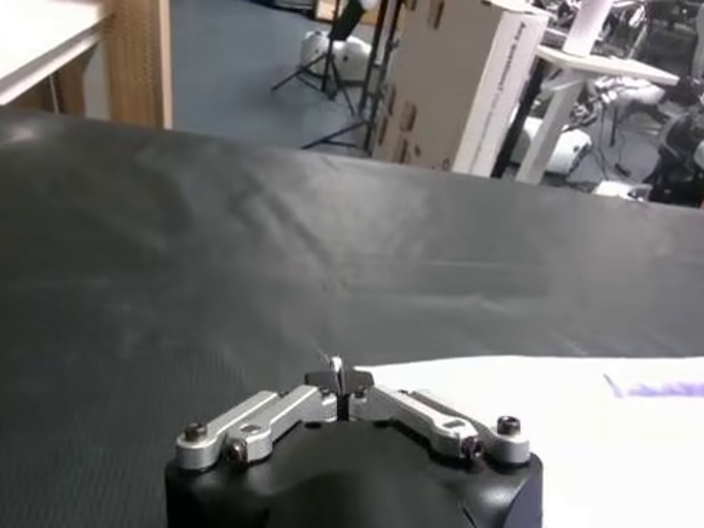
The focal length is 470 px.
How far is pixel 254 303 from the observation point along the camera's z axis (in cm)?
25.7

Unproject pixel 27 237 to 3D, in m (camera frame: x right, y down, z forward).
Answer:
(-0.186, -0.015, 0.256)

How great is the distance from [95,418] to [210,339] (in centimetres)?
6.2

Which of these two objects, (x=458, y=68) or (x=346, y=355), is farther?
(x=458, y=68)

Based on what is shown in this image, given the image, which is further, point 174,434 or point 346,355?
point 346,355

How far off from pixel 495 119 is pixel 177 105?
6.521ft

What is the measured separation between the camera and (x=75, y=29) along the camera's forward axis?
0.672 metres

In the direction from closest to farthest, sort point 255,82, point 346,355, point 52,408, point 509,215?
point 52,408 < point 346,355 < point 509,215 < point 255,82

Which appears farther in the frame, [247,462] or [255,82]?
[255,82]

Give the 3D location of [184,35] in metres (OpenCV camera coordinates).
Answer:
(-1.376, -1.869, 3.748)

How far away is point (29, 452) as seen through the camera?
0.166 metres

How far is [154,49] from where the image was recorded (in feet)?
2.630

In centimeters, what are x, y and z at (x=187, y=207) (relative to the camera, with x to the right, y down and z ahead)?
(-11.3, -3.9, 31.5)

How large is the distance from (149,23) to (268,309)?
29.35 inches

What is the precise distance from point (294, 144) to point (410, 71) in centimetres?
102.1

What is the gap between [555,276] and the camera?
1.142 ft

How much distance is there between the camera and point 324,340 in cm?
24.6

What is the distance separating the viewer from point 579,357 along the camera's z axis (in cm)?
28.1

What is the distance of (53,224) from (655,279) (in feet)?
1.404

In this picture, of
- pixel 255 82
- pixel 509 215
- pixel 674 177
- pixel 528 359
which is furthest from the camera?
pixel 255 82

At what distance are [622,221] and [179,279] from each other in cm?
39.9

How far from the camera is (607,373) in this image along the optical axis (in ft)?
0.900

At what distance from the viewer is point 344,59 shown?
3341mm
